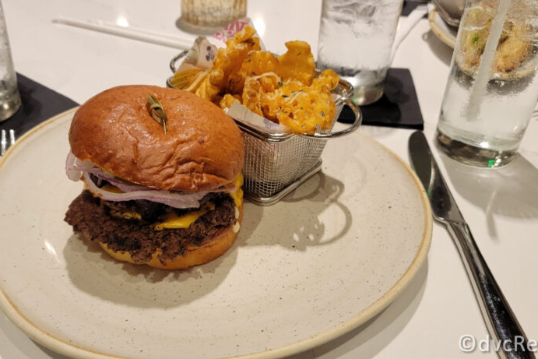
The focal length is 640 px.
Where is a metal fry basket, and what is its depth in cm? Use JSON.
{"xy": [285, 153], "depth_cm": 43.9}
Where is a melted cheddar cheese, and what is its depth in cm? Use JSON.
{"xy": [179, 219], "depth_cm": 40.0}
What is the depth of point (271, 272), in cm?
39.8
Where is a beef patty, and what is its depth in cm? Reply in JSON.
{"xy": [143, 230], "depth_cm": 39.4}
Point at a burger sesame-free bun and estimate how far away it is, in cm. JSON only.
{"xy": [154, 149], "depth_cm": 37.2}
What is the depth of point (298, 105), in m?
0.425
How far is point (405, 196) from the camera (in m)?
0.442
